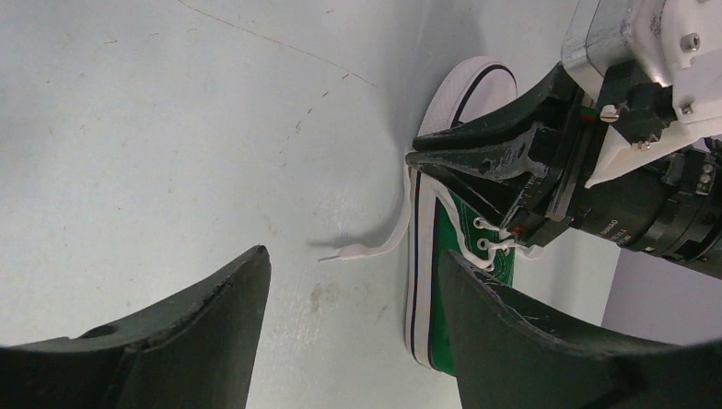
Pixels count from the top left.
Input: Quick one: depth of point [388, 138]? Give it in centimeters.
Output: 28.3
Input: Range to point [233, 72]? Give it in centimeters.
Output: 20.1
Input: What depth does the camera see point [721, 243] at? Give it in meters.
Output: 0.179
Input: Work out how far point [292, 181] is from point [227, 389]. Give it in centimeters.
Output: 14.7
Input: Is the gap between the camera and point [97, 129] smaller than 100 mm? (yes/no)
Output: No
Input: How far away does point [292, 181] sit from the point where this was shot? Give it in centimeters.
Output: 23.6
